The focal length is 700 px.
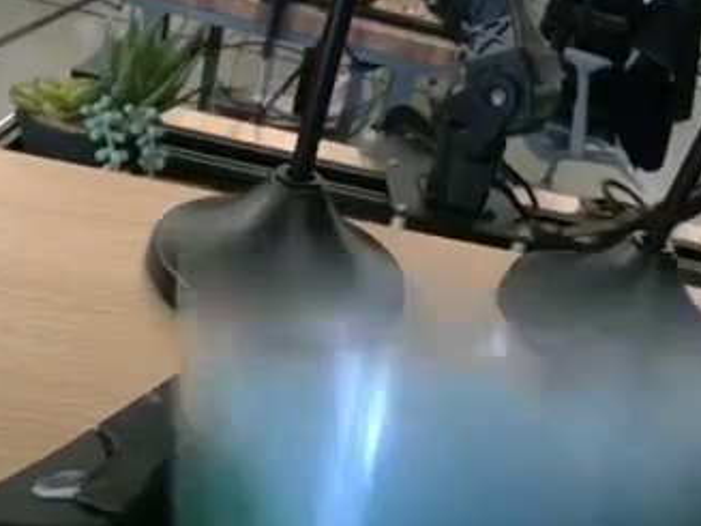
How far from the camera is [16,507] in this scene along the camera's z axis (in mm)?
59

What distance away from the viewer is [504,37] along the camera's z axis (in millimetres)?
536

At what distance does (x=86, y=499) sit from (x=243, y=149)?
572 millimetres

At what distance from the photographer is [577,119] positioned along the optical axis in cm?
223.7

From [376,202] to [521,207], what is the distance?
13.7 centimetres

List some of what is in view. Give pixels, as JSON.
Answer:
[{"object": "blue glass jar", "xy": [442, 456]}]

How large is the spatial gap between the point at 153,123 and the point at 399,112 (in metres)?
0.314

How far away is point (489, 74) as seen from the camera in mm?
540

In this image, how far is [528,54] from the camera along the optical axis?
0.530 meters

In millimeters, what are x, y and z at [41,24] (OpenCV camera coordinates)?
(-1728, -1332, 3845)

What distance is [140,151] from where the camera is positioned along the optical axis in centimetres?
48.3

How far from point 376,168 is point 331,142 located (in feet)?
0.296

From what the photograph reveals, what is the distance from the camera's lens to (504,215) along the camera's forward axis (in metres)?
0.610

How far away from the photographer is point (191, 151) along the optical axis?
602mm

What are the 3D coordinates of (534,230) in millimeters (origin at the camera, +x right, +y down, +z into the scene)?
(158, -28, 601)
